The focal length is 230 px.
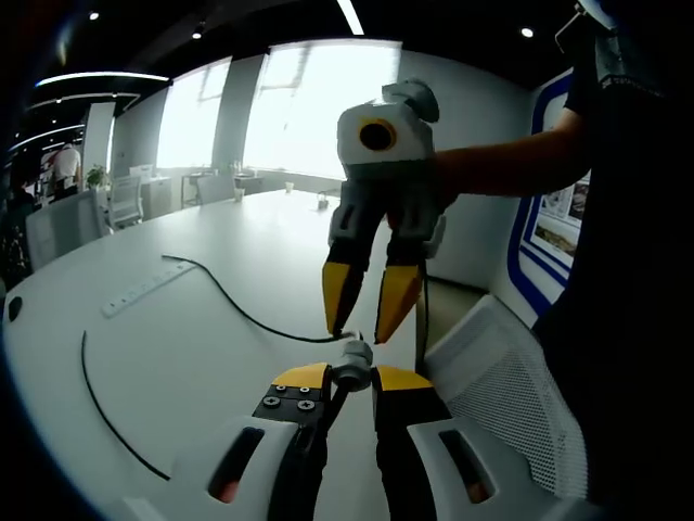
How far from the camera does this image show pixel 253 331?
0.366 meters

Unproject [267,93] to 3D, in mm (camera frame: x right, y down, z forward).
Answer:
(-1137, -2304, 2351)

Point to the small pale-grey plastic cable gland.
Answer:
(349, 364)

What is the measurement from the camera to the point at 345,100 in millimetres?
2158

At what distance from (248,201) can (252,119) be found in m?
2.099

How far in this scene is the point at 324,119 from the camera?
7.587 feet

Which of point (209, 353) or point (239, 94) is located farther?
point (239, 94)

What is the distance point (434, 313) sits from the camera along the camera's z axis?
193.9cm

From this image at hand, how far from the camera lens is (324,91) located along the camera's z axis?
2.177m

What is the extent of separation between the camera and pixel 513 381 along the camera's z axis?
197mm

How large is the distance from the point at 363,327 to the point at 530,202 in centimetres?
209.3

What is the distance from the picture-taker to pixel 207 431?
0.179 metres

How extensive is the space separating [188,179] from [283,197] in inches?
92.09

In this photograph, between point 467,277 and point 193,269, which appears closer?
point 193,269

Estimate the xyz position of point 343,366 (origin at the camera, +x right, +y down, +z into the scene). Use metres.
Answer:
(-0.004, 0.055, 0.113)

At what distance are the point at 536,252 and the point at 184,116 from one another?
542.2 cm

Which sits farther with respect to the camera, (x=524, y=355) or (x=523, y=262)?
(x=523, y=262)

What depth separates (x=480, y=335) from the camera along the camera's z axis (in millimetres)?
291
